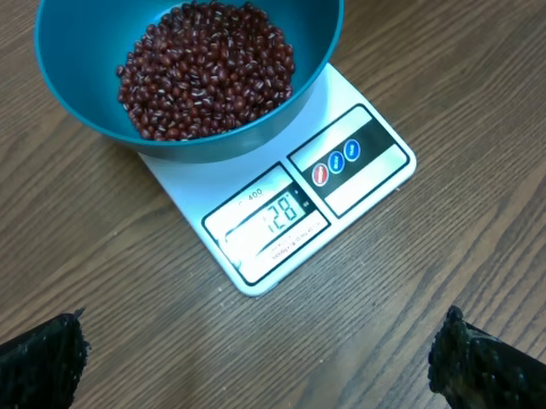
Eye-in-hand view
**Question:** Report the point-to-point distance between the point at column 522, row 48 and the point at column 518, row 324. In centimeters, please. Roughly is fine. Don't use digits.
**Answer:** Twenty-two centimetres

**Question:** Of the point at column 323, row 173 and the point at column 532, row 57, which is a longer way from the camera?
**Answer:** The point at column 532, row 57

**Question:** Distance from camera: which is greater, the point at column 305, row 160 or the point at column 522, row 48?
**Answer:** The point at column 522, row 48

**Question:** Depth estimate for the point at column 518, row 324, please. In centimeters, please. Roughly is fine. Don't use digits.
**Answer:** Twenty-four centimetres

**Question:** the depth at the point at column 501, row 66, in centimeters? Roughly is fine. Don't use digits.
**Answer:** Twenty-nine centimetres

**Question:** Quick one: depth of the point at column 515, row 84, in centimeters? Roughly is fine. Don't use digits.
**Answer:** Twenty-nine centimetres

